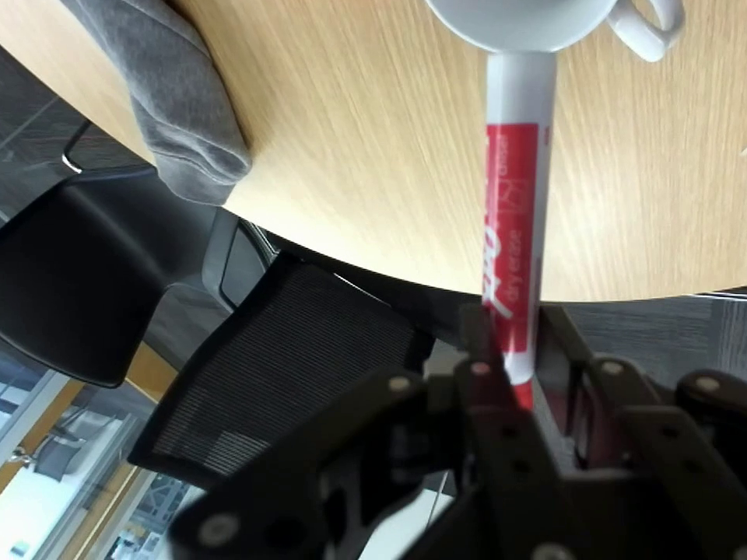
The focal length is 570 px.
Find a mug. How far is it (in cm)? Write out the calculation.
Position in the image: (508, 26)
Edge pixels: (452, 30), (680, 30)
Size in the image = 680 - 452 = 228 px
True size ≈ 10.1 cm
Distance from the camera = focal length * true size / size in the image = 570 * 10.1 / 228 = 25.2 cm
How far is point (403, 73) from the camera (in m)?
0.413
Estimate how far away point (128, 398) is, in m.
4.270
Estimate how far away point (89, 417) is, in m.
4.704
